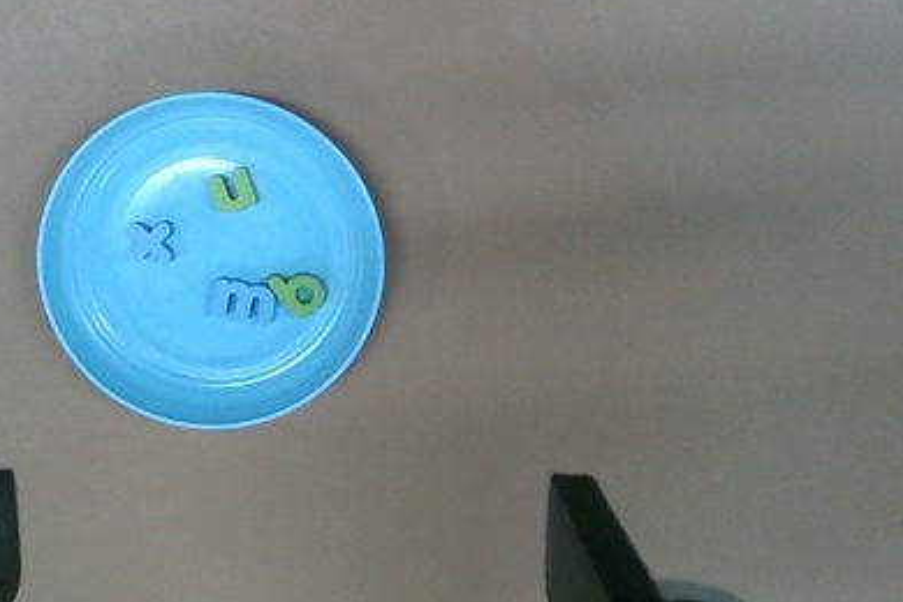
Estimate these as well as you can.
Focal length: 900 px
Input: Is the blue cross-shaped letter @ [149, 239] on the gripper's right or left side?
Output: left
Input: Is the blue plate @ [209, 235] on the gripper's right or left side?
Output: left
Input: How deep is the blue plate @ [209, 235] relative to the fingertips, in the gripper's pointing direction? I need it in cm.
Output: around 37.5cm
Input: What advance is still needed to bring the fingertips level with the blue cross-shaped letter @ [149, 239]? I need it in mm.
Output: around 371mm
